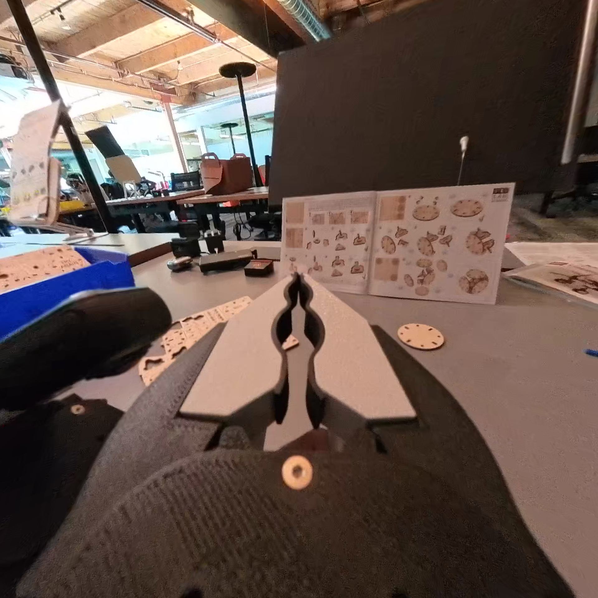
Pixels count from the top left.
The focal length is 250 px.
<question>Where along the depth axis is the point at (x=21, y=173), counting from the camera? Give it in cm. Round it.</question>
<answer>98 centimeters</answer>
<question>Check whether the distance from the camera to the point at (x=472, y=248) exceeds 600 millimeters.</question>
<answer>no</answer>
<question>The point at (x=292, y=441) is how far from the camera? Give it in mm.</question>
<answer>216 millimeters</answer>
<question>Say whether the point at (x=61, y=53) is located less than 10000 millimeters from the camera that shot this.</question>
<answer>yes</answer>
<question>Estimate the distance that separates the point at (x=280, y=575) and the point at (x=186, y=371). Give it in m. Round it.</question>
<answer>0.05 meters</answer>
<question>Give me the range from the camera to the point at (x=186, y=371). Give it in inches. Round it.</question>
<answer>3 inches</answer>
